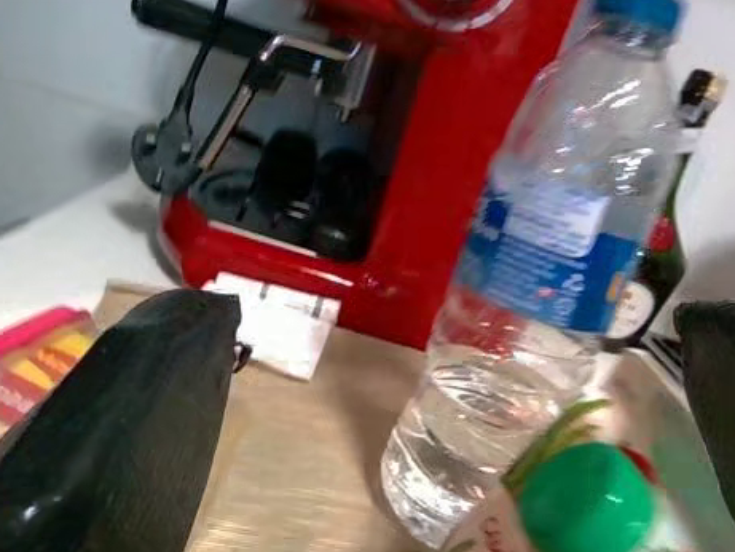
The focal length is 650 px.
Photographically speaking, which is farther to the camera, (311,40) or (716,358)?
(311,40)

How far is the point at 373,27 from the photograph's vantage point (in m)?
0.37

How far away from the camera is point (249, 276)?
40.2 cm

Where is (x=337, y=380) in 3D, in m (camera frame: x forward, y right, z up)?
(0.359, -0.016, -0.057)

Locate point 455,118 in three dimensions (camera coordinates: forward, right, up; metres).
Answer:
(0.379, 0.053, 0.094)

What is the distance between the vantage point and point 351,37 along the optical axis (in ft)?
1.30

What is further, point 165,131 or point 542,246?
point 165,131

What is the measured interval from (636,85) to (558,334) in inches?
3.50

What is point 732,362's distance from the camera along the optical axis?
8.3cm

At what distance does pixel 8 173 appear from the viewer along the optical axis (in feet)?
1.99

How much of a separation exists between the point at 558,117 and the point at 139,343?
178mm

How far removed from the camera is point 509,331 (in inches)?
8.90

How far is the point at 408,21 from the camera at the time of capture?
0.36 meters

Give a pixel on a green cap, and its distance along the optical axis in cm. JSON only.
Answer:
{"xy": [587, 506], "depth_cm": 13.9}

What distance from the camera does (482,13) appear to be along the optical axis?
1.162ft

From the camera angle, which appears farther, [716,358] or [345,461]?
[345,461]

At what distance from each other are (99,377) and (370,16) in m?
0.34

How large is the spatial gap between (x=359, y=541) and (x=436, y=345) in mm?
80
